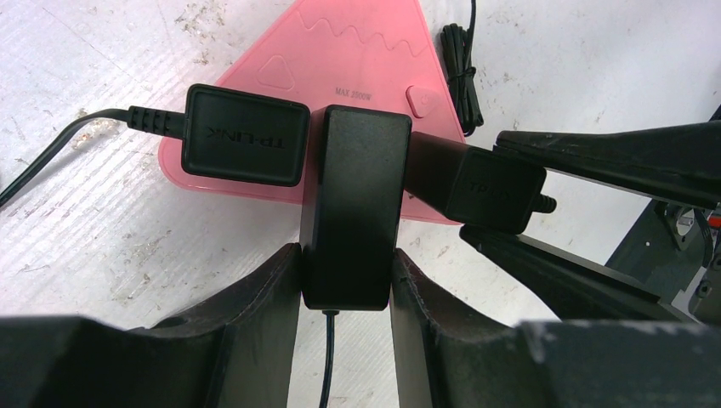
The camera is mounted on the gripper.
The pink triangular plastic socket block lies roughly 8.2 centimetres from the fingertips.
